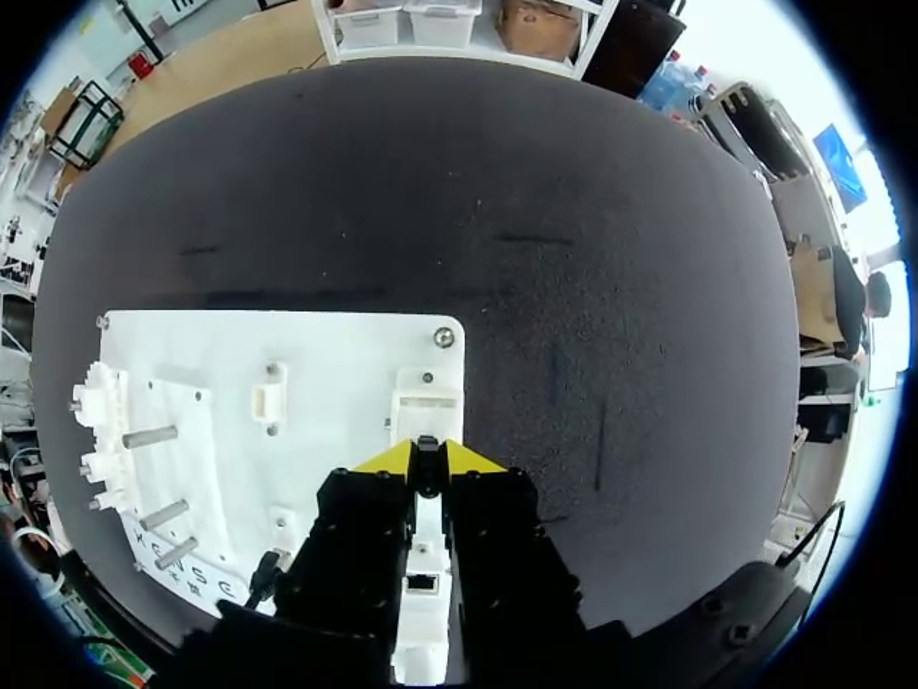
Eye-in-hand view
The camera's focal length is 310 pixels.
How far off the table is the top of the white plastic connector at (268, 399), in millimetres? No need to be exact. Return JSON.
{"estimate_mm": 22}

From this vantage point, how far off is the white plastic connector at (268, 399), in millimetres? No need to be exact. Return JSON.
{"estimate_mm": 123}

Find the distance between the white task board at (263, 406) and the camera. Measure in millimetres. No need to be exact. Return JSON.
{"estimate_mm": 123}

